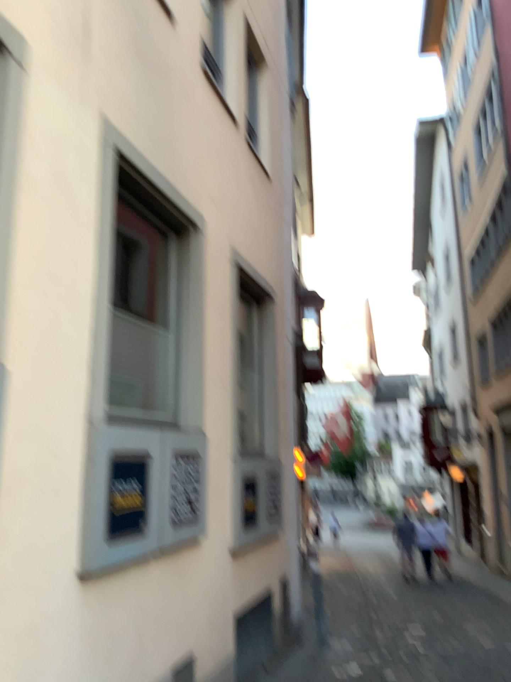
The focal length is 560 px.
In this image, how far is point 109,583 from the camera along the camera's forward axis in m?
2.90

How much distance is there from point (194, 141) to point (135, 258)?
119 cm

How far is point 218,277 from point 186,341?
779 mm

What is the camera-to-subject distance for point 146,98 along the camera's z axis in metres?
3.71

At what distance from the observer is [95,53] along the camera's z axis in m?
3.14

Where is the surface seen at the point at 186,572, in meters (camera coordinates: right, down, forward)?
(-0.46, 1.60, 3.79)

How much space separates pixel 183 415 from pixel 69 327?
148 centimetres

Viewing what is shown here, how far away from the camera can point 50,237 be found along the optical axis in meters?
2.63

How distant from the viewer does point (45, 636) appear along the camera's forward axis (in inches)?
95.6

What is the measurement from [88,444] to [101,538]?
47cm

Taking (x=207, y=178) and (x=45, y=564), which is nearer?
(x=45, y=564)

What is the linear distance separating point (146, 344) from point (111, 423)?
101cm

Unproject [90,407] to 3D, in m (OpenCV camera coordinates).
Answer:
(-0.82, 0.37, 2.81)

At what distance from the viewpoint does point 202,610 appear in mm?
4012

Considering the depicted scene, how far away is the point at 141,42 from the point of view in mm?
3715

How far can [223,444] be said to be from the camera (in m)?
4.57

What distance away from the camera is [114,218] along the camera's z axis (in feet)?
12.3

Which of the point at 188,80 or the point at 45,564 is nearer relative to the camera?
the point at 45,564

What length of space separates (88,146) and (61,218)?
52 centimetres

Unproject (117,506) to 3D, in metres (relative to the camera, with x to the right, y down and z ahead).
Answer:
(-0.72, 0.90, 2.95)
